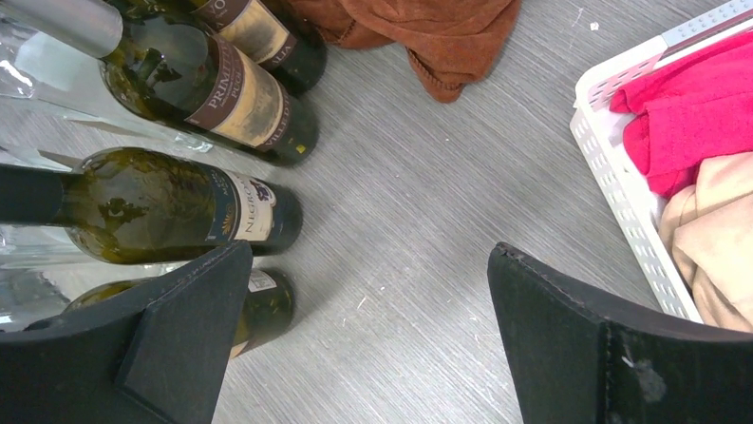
Question: To tow the basket at pixel [752, 10] closer to the centre of the photo, which side of it should the rope be tied to, left or right?
Answer: Left

Question: Should someone push the wine bottle at pixel [268, 309] leftward, as the camera sees it, to bring it within the gripper's reach?
Answer: No

